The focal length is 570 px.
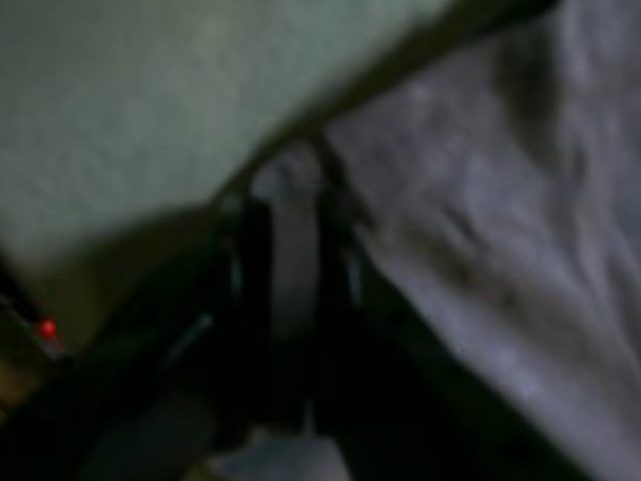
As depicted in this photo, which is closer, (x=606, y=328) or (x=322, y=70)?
(x=322, y=70)

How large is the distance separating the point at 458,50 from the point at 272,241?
0.208 ft

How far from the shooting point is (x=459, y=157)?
129mm

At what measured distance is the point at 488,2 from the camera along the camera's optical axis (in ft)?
0.431

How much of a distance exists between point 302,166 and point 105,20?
0.151ft

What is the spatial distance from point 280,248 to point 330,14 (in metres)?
0.050

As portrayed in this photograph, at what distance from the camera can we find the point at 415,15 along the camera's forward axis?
124 mm

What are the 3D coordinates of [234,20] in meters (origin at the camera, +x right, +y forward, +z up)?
(-0.017, 0.110, 0.042)

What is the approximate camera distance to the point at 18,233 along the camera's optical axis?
101 millimetres

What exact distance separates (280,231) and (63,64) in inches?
1.92

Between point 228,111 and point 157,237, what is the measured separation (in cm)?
2.8

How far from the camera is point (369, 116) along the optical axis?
12.4 centimetres

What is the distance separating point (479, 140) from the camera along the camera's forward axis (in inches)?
5.17

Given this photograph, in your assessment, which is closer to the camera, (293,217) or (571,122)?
(293,217)

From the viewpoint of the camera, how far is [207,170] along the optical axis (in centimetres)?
11.2

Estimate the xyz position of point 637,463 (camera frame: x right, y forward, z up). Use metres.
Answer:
(0.083, 0.155, -0.059)

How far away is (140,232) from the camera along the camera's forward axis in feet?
0.359

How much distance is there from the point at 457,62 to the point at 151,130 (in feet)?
0.223

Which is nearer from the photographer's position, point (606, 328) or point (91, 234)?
point (91, 234)

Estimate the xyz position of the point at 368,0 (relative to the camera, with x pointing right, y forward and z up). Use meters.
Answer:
(0.009, 0.120, 0.048)

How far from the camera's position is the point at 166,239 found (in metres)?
0.111
